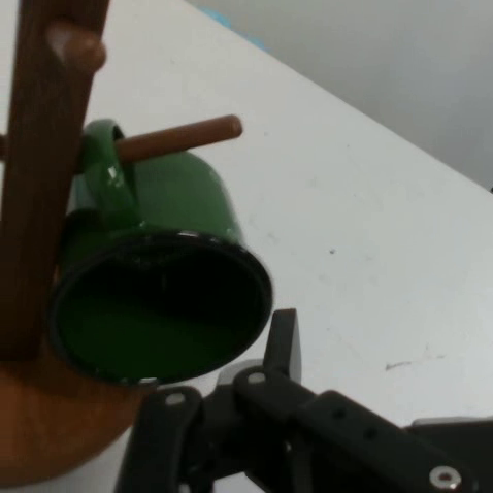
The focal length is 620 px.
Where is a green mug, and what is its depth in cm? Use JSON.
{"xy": [161, 297], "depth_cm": 31.1}
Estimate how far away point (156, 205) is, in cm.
25.0
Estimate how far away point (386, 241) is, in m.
0.500
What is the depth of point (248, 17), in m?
1.017
